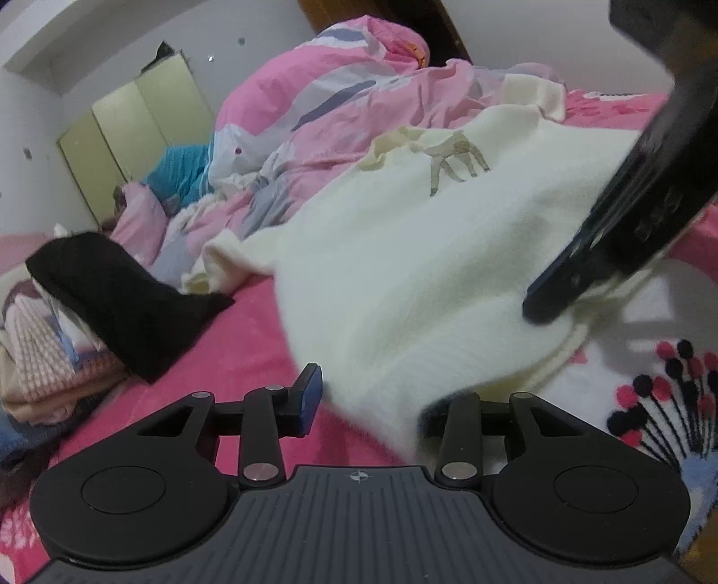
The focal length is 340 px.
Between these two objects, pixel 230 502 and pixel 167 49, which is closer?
pixel 230 502

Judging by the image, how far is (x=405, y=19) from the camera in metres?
1.904

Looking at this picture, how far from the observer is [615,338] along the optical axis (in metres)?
0.120

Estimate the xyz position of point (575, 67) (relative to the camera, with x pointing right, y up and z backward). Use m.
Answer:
(1.044, 1.112, -1.097)

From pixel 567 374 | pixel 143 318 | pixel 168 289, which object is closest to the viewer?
pixel 567 374

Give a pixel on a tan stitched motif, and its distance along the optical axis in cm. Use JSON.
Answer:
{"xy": [459, 148], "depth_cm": 39.1}

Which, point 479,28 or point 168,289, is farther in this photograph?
point 479,28

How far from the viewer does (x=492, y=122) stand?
401 millimetres

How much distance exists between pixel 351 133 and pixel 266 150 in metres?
0.308

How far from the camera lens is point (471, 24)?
1.476 metres

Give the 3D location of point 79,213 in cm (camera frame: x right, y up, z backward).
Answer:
(-176.6, 51.8, -150.5)

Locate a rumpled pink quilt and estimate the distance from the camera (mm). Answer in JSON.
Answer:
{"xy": [341, 90], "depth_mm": 777}

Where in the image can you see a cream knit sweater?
(404, 252)

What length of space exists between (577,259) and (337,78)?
88.4cm

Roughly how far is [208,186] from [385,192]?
0.696 m

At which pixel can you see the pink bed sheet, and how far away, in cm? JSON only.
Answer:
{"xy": [251, 342], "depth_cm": 28.1}

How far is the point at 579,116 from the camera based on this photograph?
1.571 ft

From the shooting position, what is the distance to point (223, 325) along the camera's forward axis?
0.359 m

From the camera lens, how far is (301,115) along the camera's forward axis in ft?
2.665

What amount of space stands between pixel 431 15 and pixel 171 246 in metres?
2.262

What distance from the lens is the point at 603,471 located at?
51 millimetres

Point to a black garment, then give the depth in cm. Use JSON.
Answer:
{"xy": [126, 306], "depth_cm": 33.6}
